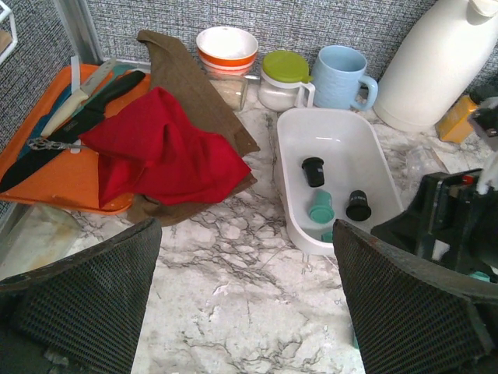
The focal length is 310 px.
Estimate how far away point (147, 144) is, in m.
0.343
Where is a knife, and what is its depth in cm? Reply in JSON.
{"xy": [80, 95], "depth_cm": 53.5}
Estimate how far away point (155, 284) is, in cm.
39.3
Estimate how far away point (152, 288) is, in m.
0.390
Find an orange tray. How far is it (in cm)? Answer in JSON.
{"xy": [66, 183], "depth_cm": 45.2}
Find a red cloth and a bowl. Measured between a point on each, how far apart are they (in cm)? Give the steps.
Red cloth: pixel (154, 155), depth ≈ 34.7 cm
Bowl: pixel (226, 48), depth ≈ 59.6 cm
Gap in the image plane ≈ 24.5 cm
Depth gap = 59.6 - 34.7 = 24.9 cm
Total distance = sqrt(gap in the image plane^2 + depth gap^2) = sqrt(24.5^2 + 24.9^2) = 34.9 cm
